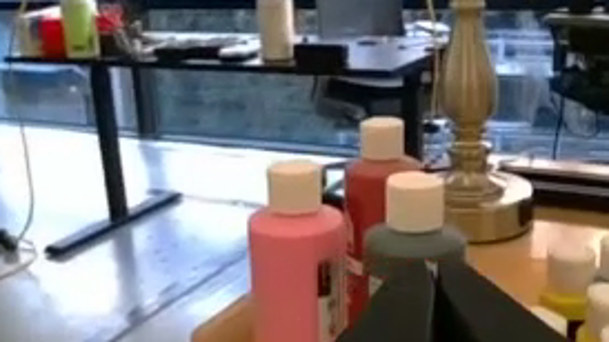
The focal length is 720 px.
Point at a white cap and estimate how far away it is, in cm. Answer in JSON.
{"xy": [414, 189], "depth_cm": 33.1}
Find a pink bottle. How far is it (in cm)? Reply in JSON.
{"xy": [296, 227], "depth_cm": 35.3}
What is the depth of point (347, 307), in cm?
38.4
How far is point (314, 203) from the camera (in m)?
0.361
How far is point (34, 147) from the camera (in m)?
4.317
